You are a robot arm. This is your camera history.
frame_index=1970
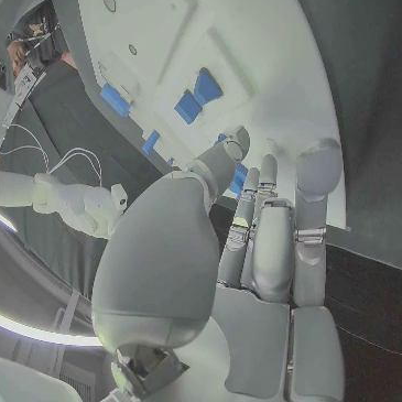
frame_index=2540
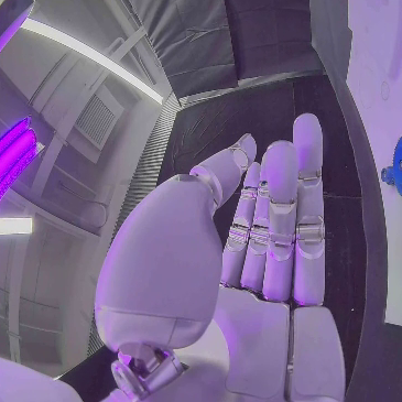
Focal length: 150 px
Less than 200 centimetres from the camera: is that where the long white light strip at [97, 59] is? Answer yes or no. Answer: Yes
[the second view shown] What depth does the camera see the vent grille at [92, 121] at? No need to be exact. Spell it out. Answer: One hundred twenty-nine centimetres
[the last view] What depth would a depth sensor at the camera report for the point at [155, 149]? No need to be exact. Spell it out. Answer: One hundred thirty-five centimetres
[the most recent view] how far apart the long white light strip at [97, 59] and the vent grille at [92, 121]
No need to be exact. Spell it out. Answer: Fifty-three centimetres
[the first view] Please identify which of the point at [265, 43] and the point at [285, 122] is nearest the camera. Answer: The point at [265, 43]
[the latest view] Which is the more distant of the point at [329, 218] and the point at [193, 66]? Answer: The point at [193, 66]
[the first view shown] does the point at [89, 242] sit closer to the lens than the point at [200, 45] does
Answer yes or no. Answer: No
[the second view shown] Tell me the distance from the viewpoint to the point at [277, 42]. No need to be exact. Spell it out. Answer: Eighty-five centimetres
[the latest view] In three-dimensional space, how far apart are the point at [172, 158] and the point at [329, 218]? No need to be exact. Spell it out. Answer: One hundred twelve centimetres
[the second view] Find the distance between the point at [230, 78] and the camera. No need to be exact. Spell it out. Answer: One hundred five centimetres
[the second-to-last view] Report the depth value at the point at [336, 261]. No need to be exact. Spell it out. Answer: Fifty-two centimetres
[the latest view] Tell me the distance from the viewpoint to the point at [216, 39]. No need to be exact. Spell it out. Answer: Eighty-six centimetres
